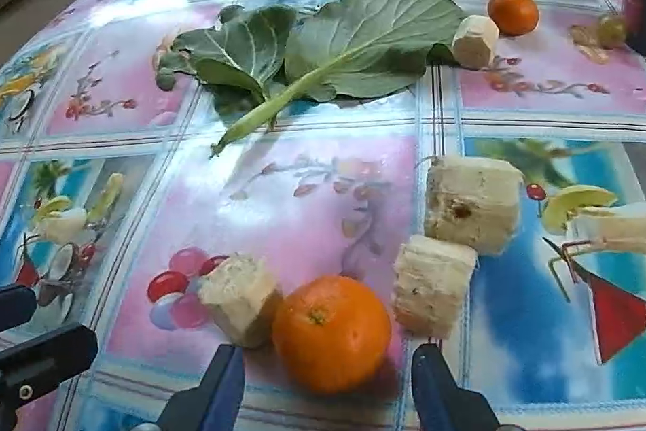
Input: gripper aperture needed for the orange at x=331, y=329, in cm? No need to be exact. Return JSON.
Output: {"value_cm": 3}
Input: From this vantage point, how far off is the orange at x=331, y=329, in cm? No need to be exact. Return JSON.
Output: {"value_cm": 11}
